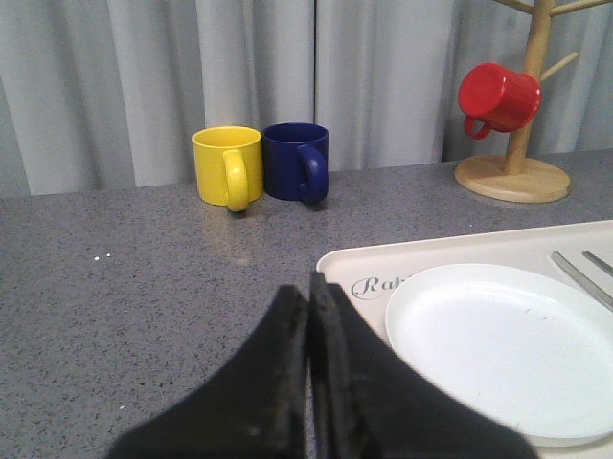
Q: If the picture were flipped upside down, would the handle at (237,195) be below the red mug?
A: No.
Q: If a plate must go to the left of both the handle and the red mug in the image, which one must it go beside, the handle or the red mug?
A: The handle.
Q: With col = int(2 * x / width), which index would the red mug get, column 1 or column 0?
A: Column 1.
